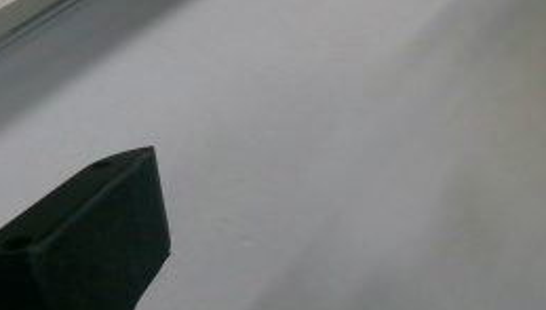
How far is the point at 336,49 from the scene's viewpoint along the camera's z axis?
18.5 centimetres

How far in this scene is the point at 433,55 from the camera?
0.575 ft

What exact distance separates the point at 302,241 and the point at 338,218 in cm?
1.4

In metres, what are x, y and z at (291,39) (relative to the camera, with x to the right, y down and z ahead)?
(0.008, -0.048, 0.193)

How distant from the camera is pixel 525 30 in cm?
17.4

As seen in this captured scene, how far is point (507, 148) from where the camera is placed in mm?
147

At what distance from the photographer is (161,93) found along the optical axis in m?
0.187

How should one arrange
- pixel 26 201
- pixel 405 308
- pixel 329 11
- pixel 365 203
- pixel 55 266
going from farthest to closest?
pixel 329 11 → pixel 26 201 → pixel 365 203 → pixel 405 308 → pixel 55 266

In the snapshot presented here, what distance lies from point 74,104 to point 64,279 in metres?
0.132

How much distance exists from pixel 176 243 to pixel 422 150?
8.7 centimetres

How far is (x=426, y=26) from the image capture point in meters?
0.185

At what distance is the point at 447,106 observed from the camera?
0.527ft

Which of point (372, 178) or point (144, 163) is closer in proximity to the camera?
point (144, 163)

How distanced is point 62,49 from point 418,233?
0.167m

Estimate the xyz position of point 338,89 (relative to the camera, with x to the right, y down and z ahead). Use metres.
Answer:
(0.025, -0.025, 0.174)

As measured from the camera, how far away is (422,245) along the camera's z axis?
0.134 m

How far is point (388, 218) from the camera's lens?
5.55 inches

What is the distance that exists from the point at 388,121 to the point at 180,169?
0.248 feet

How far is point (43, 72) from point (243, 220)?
0.114 meters

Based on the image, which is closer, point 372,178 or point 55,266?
point 55,266

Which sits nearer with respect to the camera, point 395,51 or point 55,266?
point 55,266

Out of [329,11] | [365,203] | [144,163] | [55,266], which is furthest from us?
[329,11]

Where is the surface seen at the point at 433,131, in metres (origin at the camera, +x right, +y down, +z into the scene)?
(0.056, -0.008, 0.156)
